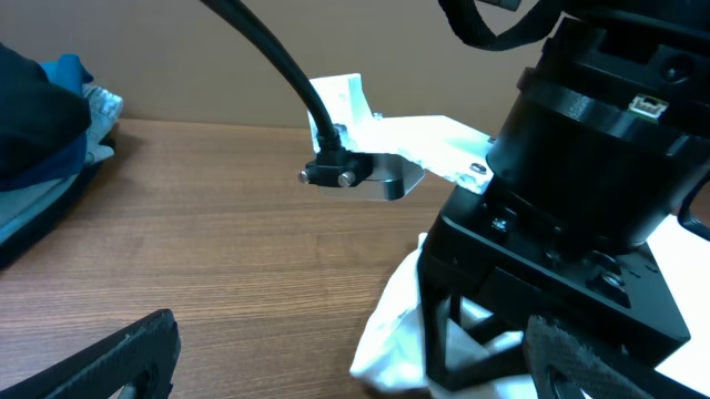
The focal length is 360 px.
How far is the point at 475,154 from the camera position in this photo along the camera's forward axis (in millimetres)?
140

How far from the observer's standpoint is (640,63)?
0.092 metres

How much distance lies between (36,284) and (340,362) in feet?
0.794

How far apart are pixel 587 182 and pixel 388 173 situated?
0.232 ft

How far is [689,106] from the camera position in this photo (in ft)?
0.288

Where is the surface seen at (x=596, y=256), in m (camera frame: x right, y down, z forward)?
(0.074, 0.017, 0.111)

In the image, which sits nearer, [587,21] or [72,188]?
[587,21]

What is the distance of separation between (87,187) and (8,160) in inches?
3.97

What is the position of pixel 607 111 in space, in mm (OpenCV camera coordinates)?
(66, -24, 94)

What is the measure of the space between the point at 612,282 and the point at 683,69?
0.058 m

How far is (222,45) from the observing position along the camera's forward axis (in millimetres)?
504

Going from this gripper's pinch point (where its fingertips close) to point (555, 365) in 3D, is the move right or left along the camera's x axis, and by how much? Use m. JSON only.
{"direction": "right", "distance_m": 0.047}

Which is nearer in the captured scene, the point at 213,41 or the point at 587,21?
the point at 587,21

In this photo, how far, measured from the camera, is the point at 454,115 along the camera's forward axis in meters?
0.650

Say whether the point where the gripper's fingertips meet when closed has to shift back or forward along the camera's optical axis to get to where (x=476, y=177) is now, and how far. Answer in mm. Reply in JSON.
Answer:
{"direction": "forward", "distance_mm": 31}

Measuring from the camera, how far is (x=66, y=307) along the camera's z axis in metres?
0.263

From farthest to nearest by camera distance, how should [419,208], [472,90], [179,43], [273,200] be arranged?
[472,90]
[179,43]
[419,208]
[273,200]

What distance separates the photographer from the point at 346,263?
0.351m

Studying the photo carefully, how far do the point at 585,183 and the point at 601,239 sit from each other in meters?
0.020

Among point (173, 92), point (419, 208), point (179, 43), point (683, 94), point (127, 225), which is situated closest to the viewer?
point (683, 94)

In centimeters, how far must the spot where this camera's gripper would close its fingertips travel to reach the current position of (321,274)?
24.2

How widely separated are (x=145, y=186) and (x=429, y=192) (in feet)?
1.146

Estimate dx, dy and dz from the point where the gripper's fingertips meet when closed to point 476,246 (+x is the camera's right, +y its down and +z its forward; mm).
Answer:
(37, -20, 12)

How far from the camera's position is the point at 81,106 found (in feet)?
1.107

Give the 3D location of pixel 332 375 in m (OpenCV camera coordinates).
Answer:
(-0.017, 0.123, 0.253)

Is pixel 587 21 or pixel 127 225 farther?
pixel 127 225

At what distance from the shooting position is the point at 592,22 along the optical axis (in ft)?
0.322
